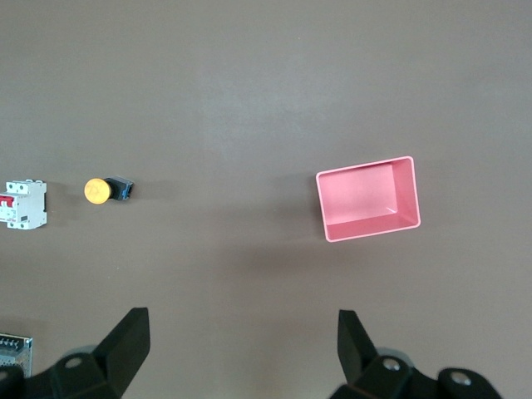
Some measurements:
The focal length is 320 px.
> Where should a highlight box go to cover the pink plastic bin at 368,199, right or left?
right
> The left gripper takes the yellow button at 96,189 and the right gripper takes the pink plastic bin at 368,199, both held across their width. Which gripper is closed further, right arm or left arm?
left arm
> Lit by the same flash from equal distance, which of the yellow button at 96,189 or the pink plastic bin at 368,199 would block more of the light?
the pink plastic bin
